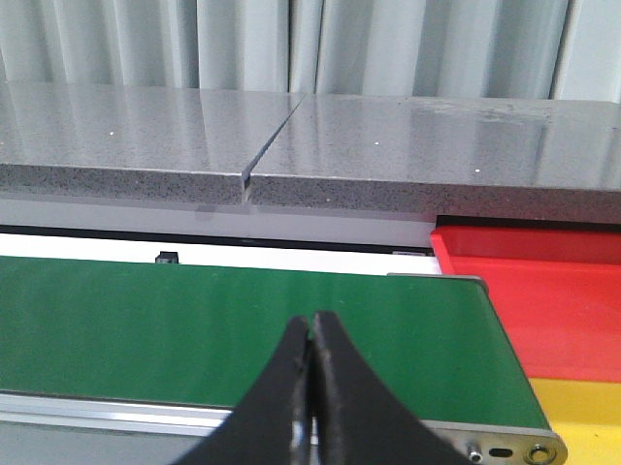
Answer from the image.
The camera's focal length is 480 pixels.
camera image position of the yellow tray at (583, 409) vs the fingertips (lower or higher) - Lower
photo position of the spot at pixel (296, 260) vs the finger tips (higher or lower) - Higher
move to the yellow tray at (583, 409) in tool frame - Right 7.4 inches, down 6.7 inches and forward 6.8 inches
